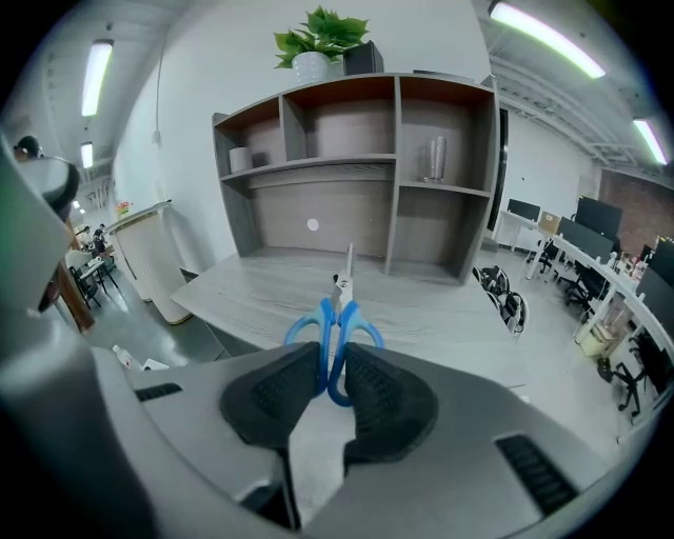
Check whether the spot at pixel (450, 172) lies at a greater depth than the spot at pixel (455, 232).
no
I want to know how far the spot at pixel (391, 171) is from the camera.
around 42.8 centimeters
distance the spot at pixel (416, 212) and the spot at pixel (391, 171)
around 15.6 centimeters
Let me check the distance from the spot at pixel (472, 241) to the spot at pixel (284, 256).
around 65.7 centimeters
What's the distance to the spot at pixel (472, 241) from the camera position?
around 37.7 centimeters
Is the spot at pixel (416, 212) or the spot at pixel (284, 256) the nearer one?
the spot at pixel (416, 212)
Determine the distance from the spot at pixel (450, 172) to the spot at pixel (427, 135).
around 13.2 centimeters
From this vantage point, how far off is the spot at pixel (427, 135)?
around 35.0 centimeters
